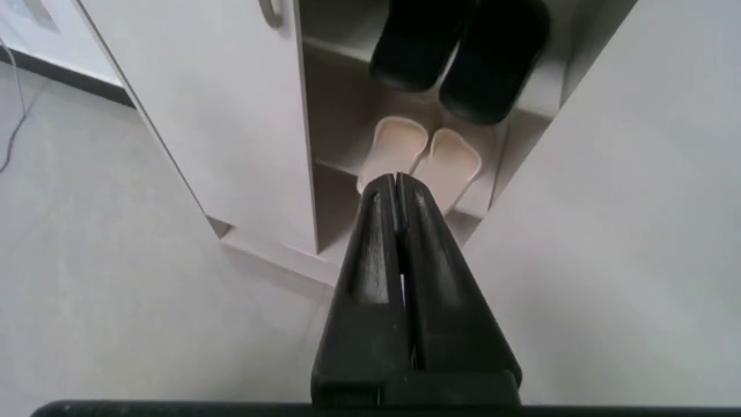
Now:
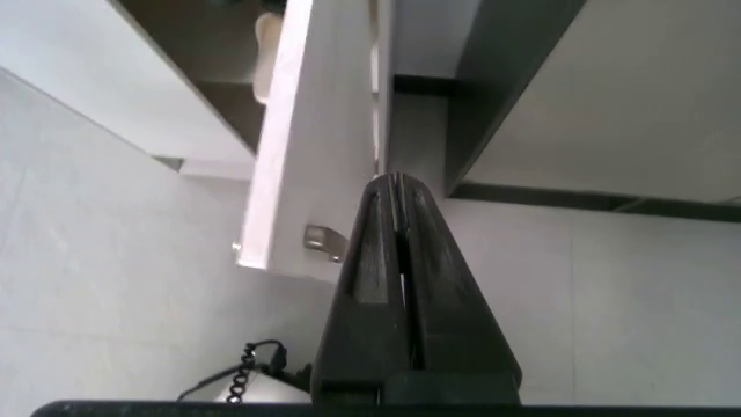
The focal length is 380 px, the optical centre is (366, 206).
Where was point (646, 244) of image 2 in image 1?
out of view
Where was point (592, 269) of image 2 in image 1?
out of view
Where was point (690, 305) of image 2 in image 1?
out of view
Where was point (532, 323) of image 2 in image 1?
out of view
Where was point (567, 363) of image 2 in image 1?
out of view
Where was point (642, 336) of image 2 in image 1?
out of view
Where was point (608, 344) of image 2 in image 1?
out of view
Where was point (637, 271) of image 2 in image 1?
out of view
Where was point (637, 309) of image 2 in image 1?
out of view
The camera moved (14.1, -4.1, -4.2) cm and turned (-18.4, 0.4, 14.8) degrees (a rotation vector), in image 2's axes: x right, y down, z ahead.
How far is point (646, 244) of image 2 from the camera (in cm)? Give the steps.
Match in image 1: out of view, so can't triangulate
Depth by eye: about 97.2 cm
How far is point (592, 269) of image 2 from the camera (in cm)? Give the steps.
Match in image 1: out of view, so can't triangulate
Depth by eye: about 96.8 cm
